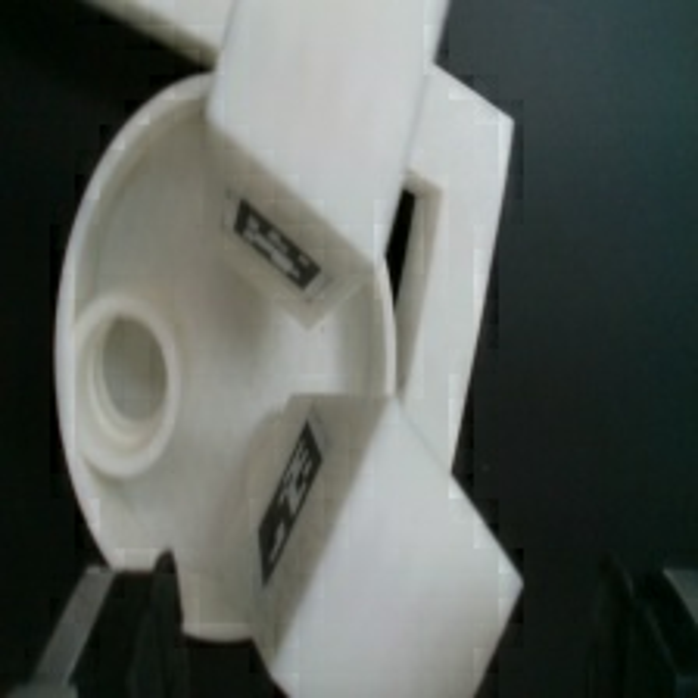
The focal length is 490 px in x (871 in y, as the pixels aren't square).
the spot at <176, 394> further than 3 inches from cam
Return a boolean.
True
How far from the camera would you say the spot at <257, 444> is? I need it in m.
0.174 metres.
